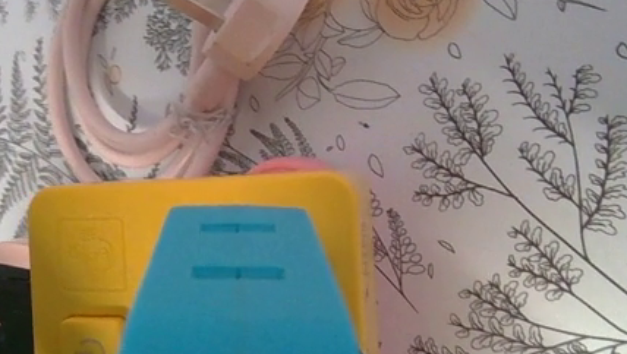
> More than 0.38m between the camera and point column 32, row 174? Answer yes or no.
no
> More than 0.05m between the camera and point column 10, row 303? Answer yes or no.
yes
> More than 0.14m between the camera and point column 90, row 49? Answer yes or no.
yes
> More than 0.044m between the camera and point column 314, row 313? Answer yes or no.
yes
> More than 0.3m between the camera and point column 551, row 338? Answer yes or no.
no
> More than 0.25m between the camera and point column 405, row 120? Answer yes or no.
no
